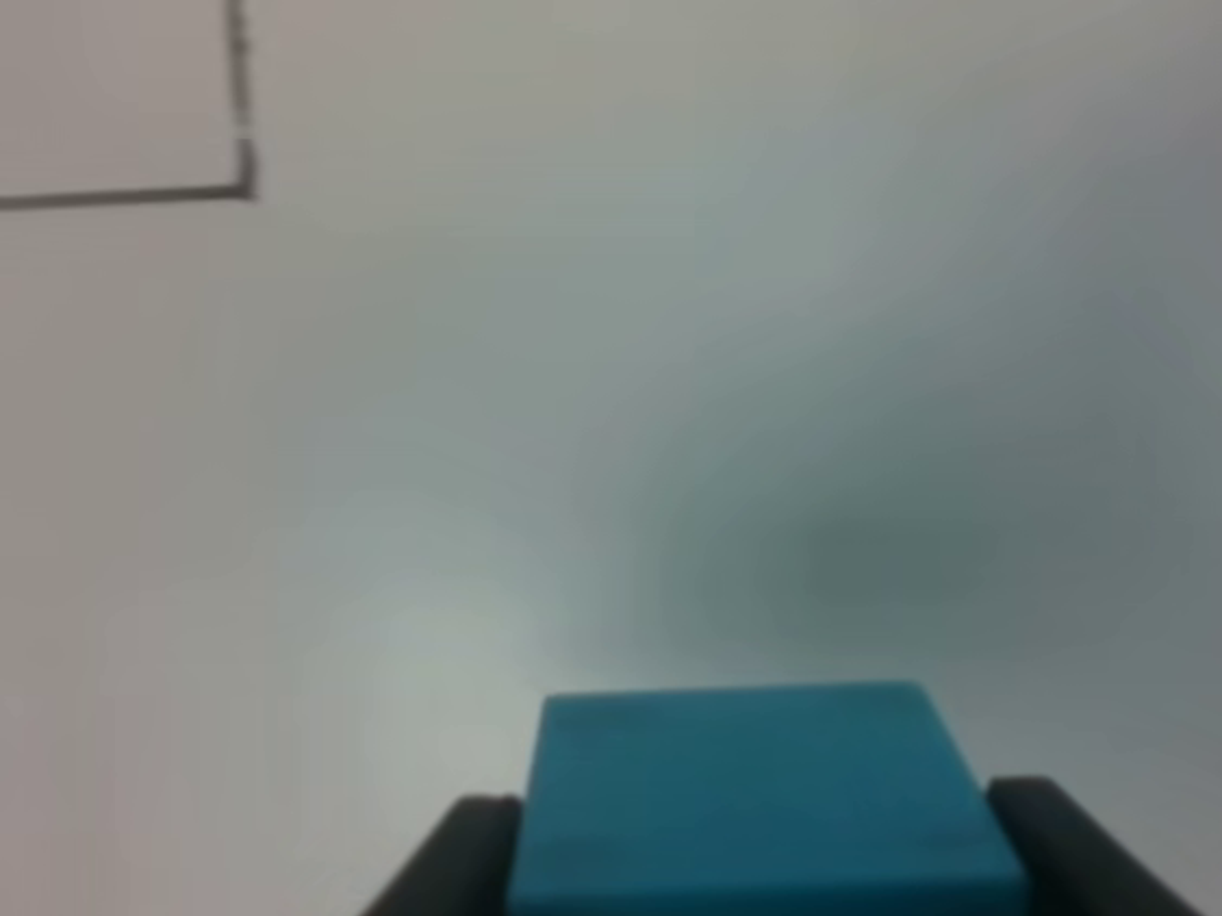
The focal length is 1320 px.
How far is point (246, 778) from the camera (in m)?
0.238
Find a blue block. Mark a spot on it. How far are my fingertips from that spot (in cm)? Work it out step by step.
Where the fingertips would meet: pixel (726, 852), depth ≈ 12.0 cm
Blue block: pixel (773, 862), depth ≈ 10.5 cm
Forward = object depth − fingertip depth = 10.5 − 12.0 = -1.5 cm
Right of the fingertips ≈ 0.3 cm
Down from the fingertips ≈ -0.3 cm
Straight-line distance = √(forward² + right² + down²) = √((-1.5)² + 0.3² + (-0.3)²) = 1.6 cm
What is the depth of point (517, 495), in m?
0.233
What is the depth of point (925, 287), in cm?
22.8
